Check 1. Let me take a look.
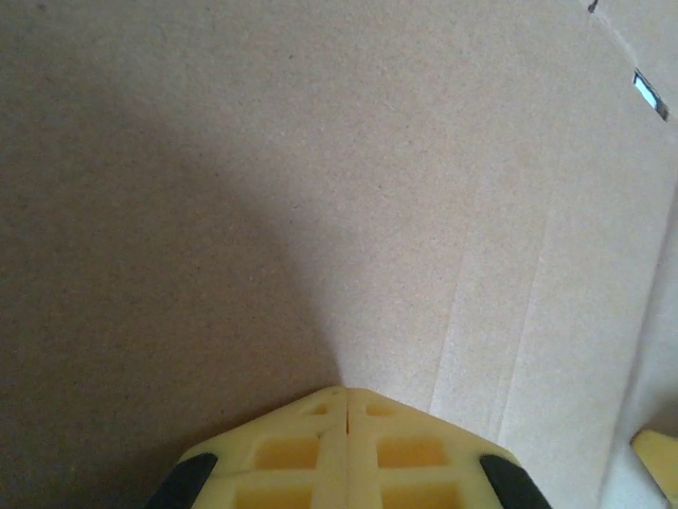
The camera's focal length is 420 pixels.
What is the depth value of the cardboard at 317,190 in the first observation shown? 8.5 cm.
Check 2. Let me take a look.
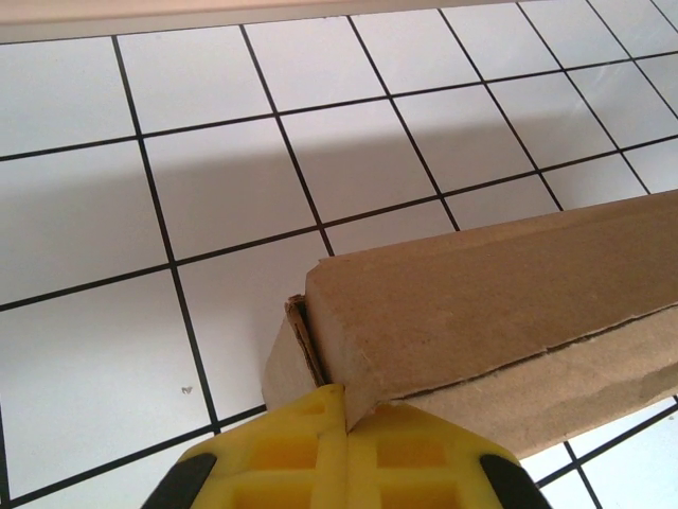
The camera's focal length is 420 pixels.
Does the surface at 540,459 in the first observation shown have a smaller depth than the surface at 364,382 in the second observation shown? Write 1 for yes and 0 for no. 0
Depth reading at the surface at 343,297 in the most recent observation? 9.5 cm.
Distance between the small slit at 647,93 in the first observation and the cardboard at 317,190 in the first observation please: 19.5 cm.
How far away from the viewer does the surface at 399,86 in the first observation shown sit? 9.3 cm.
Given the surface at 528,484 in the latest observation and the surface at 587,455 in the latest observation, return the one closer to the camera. The surface at 528,484 in the latest observation.
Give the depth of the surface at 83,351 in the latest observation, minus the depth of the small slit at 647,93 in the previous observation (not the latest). 3.7 cm.
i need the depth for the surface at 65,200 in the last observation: 26.2 cm.
